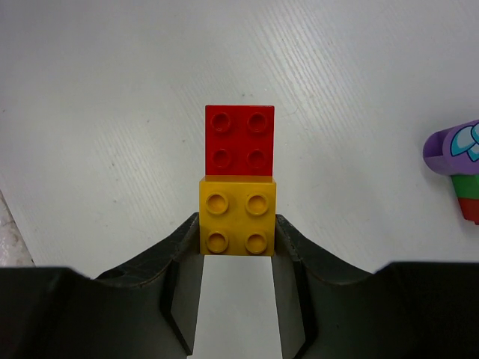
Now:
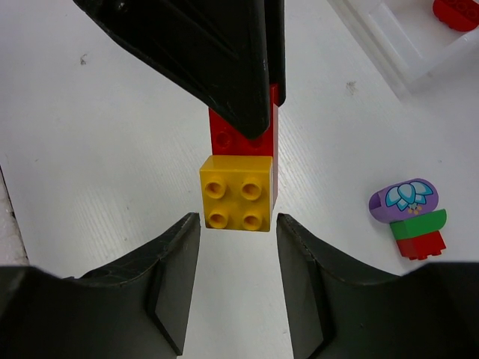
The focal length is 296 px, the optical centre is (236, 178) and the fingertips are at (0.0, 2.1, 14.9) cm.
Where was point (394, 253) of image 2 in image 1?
[454, 214]
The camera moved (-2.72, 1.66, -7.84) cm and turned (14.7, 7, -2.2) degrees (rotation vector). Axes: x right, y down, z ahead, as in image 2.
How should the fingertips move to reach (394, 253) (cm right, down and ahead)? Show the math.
Match in image 1: (454, 214)
Lens distortion: small
Without the rotation = (454, 214) rotated by (-14.7, -7, 2.2) degrees = (412, 297)
Disparity in y = 297 - 253 = 44 px
Pixels from centre = 297 - 178 = 119 px
Depth = (focal length * move down - pixels from centre * move ahead) / disparity = (296 * 1.66 - 119 * (-7.84)) / 44 = (491.36 - (-932.96)) / 44 = 1424.32 / 44 = 32.4 cm
Right of the camera ~ 17.5 cm
Down from the camera ~ 8.3 cm
From the fingertips = (right, down, depth) - fingertips = (17.5, 8.3, 32.4) - (0.0, 2.1, 14.9) = (17.5, 6.2, 17.5) cm
Between the fingers? no
